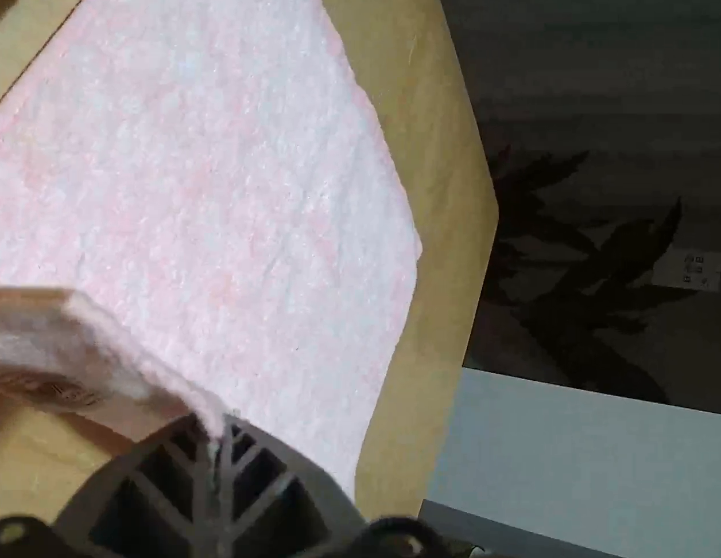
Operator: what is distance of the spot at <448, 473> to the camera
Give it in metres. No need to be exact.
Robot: 0.85 metres
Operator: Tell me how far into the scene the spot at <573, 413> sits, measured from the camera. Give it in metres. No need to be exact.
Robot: 0.83 metres
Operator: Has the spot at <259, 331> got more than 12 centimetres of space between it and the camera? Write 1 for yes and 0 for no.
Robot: 1
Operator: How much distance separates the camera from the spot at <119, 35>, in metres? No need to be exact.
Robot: 0.18 metres
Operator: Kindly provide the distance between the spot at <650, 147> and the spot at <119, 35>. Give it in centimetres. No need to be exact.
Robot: 128 centimetres
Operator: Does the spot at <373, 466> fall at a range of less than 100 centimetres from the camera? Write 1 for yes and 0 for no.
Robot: 1
